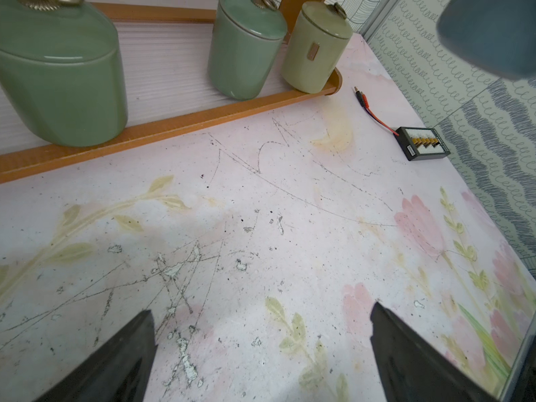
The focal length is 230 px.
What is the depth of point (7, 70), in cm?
13.3
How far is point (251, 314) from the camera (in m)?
0.212
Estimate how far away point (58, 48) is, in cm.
13.6
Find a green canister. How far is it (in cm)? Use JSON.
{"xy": [250, 25], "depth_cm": 23.1}
